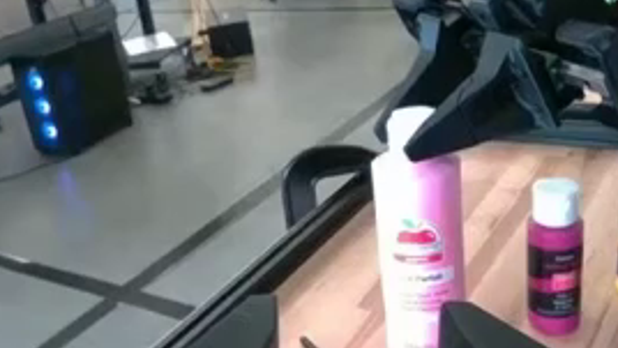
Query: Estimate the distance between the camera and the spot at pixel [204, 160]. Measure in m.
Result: About 3.25 metres
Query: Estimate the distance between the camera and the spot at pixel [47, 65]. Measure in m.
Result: About 3.39 metres
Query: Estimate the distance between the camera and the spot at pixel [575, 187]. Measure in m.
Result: About 0.45 metres
